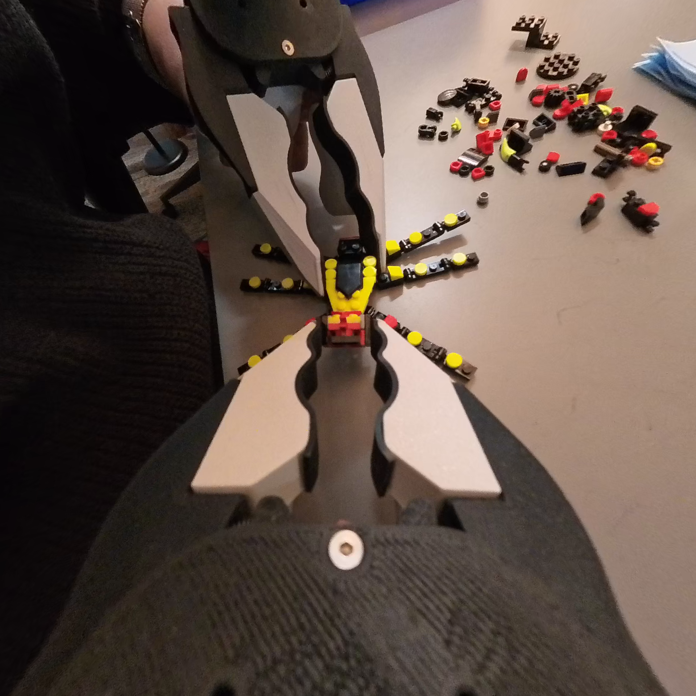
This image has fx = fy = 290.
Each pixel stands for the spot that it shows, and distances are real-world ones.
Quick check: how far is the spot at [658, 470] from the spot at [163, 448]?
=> 19.4cm
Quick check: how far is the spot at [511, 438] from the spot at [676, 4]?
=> 44.7cm
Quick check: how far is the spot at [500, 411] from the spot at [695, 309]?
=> 11.7cm
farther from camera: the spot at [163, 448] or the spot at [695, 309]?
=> the spot at [695, 309]
